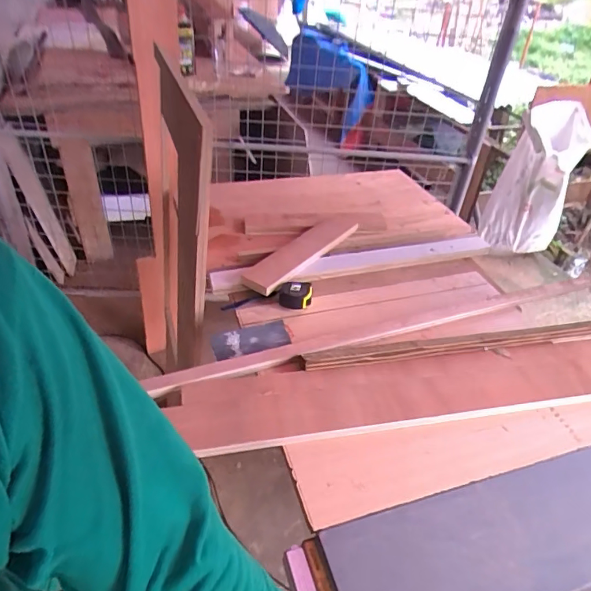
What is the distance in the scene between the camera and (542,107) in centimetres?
216.1

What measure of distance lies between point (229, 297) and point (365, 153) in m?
0.918

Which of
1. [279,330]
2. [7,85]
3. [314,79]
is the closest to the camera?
[279,330]

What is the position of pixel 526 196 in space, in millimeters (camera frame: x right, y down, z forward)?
(1135, -487, 2243)

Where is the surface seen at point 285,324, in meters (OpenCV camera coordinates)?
(-0.019, 0.055, 0.854)

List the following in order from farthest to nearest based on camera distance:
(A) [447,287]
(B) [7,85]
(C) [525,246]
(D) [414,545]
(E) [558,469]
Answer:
(C) [525,246] → (B) [7,85] → (A) [447,287] → (E) [558,469] → (D) [414,545]

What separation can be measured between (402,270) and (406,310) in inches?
6.03

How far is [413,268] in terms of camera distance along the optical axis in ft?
3.379

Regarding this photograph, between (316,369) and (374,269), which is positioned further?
(374,269)

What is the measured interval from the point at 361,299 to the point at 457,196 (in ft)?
3.428

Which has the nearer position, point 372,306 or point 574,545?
point 574,545

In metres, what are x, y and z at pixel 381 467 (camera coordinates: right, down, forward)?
(0.122, 0.244, 0.647)

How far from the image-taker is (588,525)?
604mm

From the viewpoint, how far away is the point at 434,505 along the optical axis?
0.609 meters

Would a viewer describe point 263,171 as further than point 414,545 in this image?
Yes

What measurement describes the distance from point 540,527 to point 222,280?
66.5 centimetres

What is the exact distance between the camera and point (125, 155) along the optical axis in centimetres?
176.6

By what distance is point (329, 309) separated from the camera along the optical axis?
905mm

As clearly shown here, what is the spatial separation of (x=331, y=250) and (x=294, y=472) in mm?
522

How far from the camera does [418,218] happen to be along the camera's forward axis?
1222 millimetres

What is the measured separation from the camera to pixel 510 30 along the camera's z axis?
120.4cm

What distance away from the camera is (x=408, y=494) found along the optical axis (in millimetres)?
616
